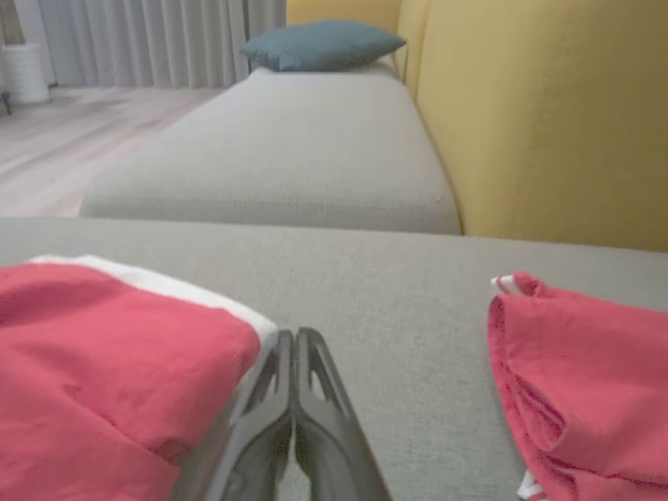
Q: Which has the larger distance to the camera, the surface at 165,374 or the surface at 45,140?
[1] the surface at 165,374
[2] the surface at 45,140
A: 2
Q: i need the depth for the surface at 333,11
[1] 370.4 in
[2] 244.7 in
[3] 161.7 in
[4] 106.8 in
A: 4
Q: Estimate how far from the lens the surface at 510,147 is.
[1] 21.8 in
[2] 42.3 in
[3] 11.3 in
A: 1
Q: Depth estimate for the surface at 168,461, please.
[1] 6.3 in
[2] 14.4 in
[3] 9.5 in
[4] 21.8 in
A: 1
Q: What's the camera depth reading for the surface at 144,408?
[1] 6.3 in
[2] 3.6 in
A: 1
